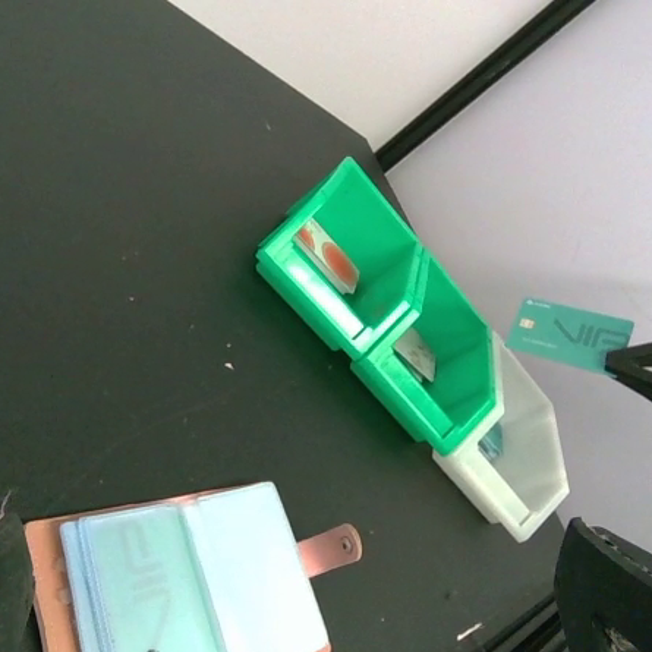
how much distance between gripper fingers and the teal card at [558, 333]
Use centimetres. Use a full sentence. The straight-line distance between the gripper tips and the teal card at [558, 333] is 42.2cm.
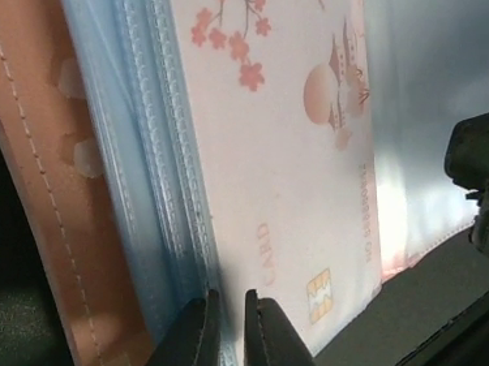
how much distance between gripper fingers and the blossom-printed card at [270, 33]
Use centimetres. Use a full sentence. The straight-line distance between the gripper tips and the blossom-printed card at [270, 33] is 5.4cm.
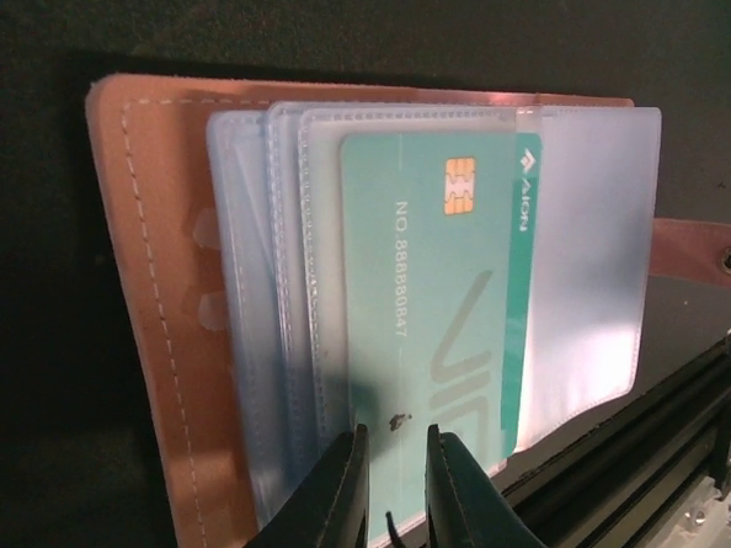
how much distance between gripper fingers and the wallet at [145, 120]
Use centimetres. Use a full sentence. The straight-line distance between the gripper tips and the wallet at [145, 120] is 7.3cm.
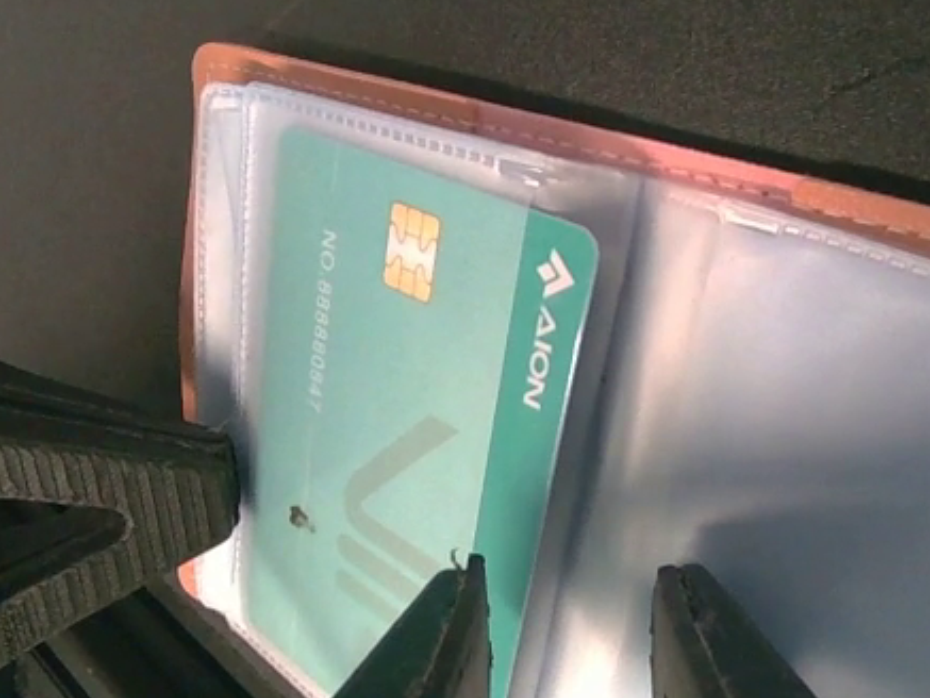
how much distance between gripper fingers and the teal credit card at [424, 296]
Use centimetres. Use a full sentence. The straight-line distance between the gripper tips and the teal credit card at [424, 296] is 4.1cm.
